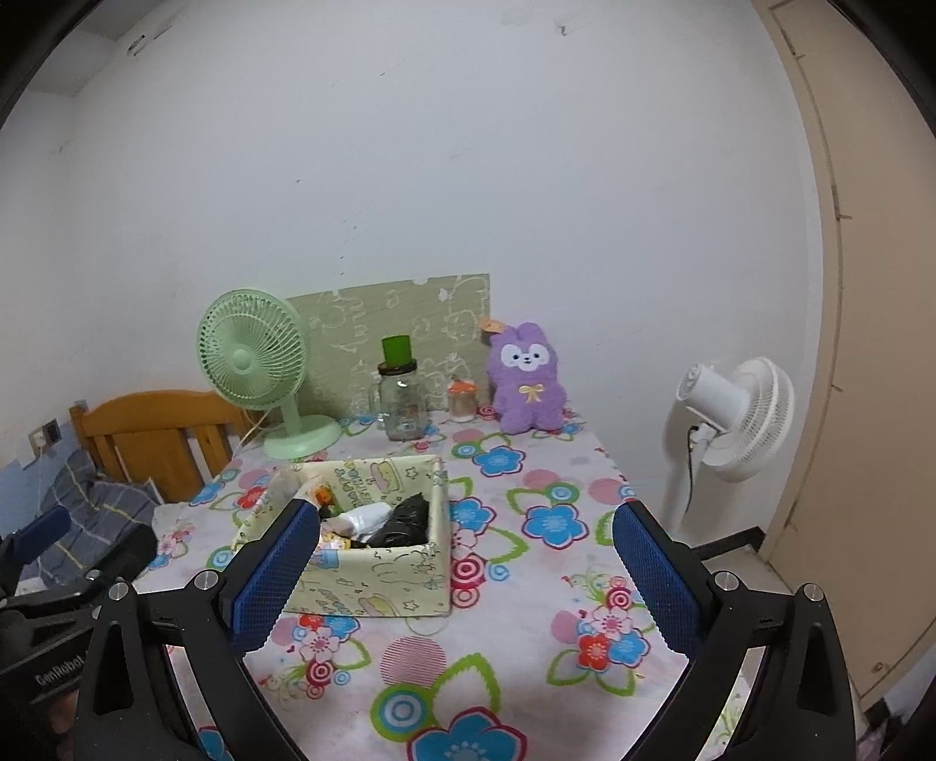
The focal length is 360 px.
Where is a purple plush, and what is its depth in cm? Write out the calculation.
Pixel: (531, 397)
Edge pixels: (494, 384), (557, 373)
Apparent span = sqrt((557 - 494)^2 + (384 - 373)^2) = 64 px
Physical span ≈ 12.0 cm
Distance from the camera = focal length * physical span / apparent span = 360 * 12.0 / 64 = 67.5 cm
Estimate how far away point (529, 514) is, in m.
0.43
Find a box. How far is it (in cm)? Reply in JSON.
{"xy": [391, 579], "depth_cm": 27.0}
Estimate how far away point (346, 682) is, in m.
0.23
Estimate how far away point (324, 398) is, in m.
0.77
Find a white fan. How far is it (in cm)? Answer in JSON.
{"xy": [746, 410], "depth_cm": 58.5}
